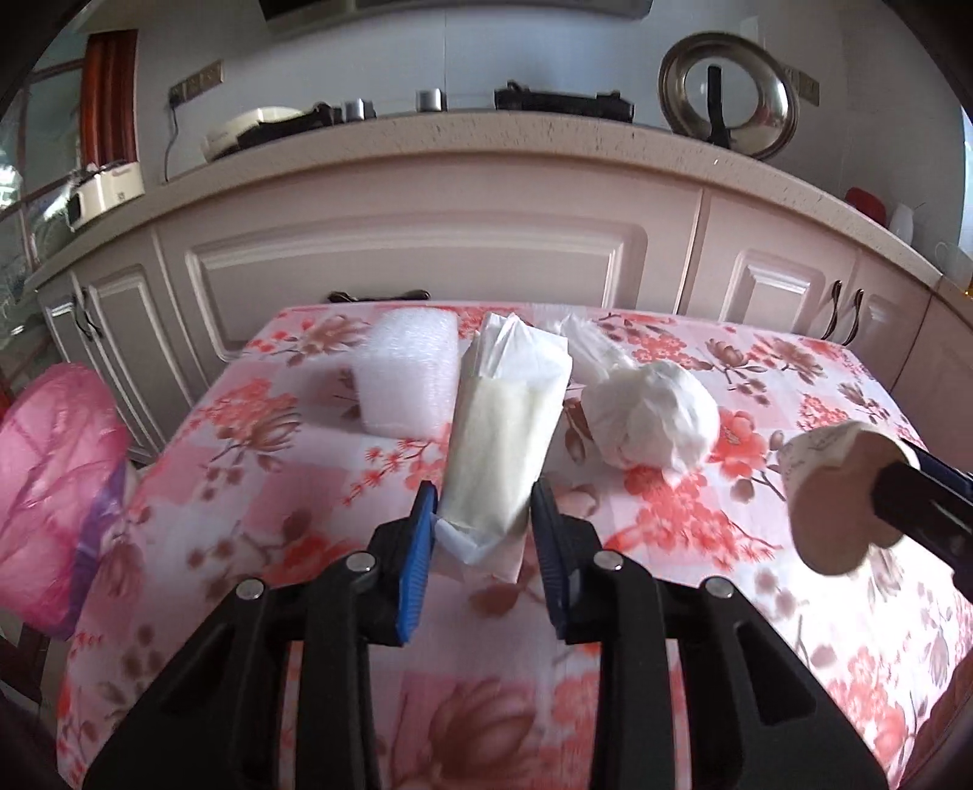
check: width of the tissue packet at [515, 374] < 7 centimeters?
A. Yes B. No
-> A
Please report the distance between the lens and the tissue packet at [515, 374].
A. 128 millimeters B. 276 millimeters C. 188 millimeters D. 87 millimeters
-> A
